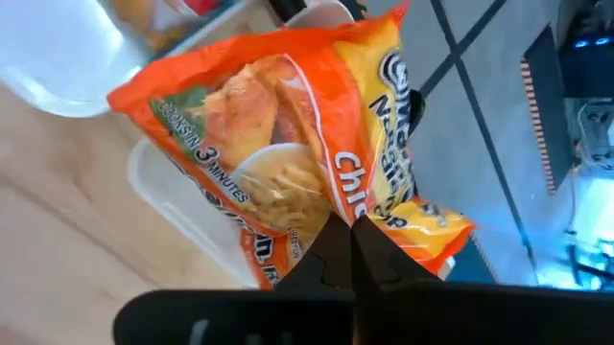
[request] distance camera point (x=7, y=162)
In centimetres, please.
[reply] 20.4 cm.
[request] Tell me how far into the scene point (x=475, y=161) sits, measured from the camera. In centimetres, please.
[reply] 220.2 cm.
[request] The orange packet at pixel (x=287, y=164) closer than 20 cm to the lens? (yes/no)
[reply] Yes.
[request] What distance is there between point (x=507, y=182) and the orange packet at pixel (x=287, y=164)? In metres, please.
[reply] 2.934 m.
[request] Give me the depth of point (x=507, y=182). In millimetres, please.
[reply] 2548 mm.
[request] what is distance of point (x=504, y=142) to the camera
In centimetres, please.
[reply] 239.5 cm.
